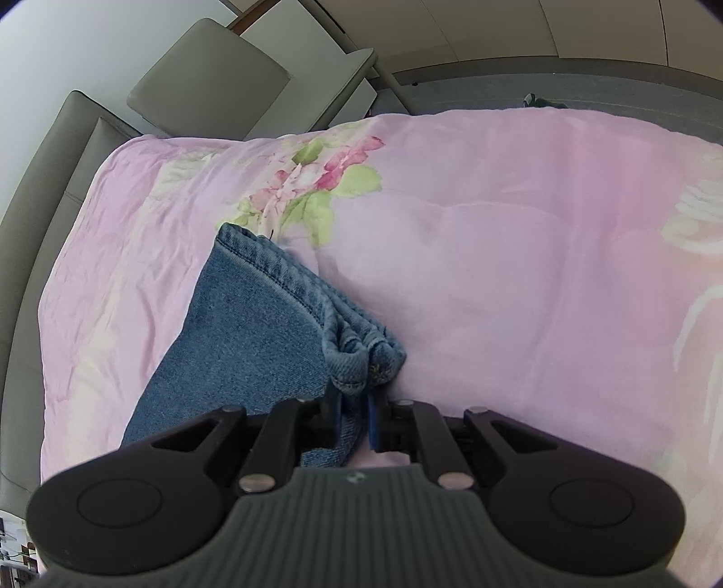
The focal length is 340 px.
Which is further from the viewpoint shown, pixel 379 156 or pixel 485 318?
pixel 379 156

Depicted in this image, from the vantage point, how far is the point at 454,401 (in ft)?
0.404

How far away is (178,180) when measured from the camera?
550 mm

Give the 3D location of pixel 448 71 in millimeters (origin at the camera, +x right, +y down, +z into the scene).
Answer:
(359, -986, 1155)

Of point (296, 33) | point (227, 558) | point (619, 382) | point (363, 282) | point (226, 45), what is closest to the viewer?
point (227, 558)

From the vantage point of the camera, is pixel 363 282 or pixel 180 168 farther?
pixel 180 168

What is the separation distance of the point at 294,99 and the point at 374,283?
928mm

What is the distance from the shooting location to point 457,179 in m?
0.176

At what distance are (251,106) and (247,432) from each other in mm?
1137

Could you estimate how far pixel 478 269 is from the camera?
14.1cm

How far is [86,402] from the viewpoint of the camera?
1.510ft

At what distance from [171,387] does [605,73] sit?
4.636ft

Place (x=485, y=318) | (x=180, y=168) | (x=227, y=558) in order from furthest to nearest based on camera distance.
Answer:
(x=180, y=168)
(x=485, y=318)
(x=227, y=558)

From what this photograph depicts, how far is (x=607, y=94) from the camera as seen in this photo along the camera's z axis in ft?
2.381

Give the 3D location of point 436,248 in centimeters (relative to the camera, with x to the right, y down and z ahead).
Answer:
(3.4, -2.5, 15.5)

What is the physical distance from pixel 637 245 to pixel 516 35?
1237 mm

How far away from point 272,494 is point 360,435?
0.263ft

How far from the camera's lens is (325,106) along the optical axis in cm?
70.9

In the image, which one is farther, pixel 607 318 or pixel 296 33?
pixel 296 33

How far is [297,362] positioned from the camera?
6.01 inches

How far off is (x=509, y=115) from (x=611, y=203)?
0.127 m

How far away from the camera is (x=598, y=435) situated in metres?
0.089

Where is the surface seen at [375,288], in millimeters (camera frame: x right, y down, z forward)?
(5, -6, 160)
